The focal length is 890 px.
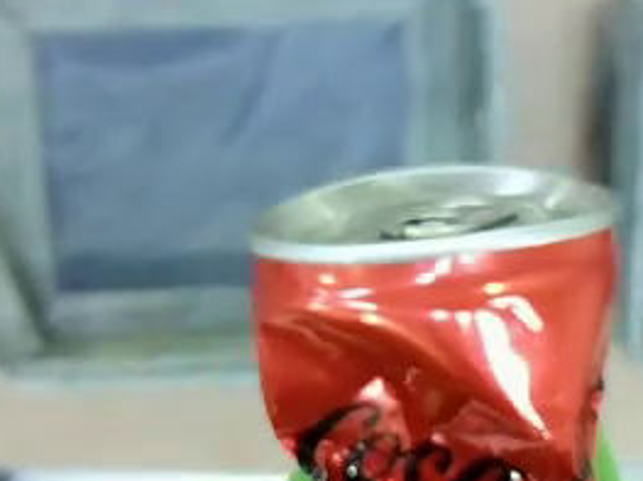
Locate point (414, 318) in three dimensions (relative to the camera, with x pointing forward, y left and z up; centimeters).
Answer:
(11.5, -1.2, -1.0)

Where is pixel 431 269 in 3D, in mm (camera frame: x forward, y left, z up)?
(113, -14, -4)

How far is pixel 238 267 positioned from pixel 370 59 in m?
0.145

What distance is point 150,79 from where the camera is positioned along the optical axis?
503 mm

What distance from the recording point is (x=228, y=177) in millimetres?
519

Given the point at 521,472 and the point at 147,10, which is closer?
the point at 521,472

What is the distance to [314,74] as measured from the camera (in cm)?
50.6

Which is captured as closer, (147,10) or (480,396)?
(480,396)

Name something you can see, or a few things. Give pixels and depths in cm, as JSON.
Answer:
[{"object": "crushed red can", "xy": [438, 452], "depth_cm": 11.9}]

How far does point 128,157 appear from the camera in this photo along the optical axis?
1.683 ft

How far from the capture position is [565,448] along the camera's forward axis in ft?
0.386

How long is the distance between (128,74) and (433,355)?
0.420 m

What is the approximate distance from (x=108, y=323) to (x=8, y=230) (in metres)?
0.083

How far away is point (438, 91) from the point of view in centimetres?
50.7

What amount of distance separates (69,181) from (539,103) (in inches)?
11.16

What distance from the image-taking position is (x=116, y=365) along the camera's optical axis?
18.77 inches

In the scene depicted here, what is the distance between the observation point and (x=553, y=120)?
52.4 centimetres
